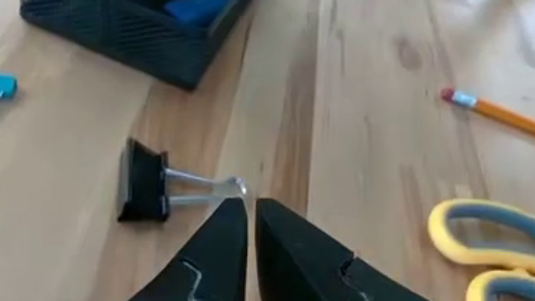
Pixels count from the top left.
Q1. From the middle of the image, which direction, left or right, should a sideways sweep go so that it meets the black binder clip on its way to the border? Answer in JSON.
A1. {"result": "left"}

Q2. Suppose the robot wants the black binder clip to leave its view as fast as possible. Should it rotate the camera right or left? Answer in JSON.
A2. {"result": "right"}

